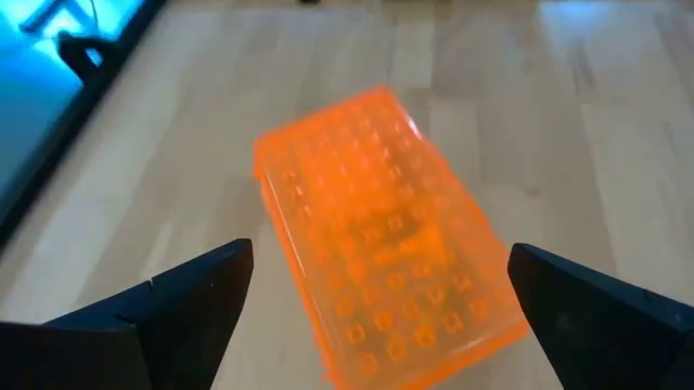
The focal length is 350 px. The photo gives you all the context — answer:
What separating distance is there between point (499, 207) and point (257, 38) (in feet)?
1.18

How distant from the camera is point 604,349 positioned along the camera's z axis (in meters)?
0.07

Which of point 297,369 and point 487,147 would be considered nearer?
point 297,369

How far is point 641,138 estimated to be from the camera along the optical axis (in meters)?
0.31

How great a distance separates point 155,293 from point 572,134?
0.36m

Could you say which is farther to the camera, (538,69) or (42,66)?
(42,66)

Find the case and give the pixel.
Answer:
(378,244)

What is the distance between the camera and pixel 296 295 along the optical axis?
0.28 m

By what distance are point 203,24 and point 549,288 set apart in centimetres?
53.6

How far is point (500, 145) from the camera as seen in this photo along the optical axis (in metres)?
0.33

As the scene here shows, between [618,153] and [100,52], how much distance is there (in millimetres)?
586

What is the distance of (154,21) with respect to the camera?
49.7 cm

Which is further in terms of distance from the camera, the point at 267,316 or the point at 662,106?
the point at 662,106

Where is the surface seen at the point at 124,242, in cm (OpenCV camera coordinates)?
(-20.6, 4.0, 31.7)

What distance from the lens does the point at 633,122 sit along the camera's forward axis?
32.0cm

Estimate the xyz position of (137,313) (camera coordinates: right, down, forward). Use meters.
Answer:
(-0.037, 0.020, 0.061)

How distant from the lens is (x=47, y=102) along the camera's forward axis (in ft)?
1.38

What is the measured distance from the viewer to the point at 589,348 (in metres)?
0.08
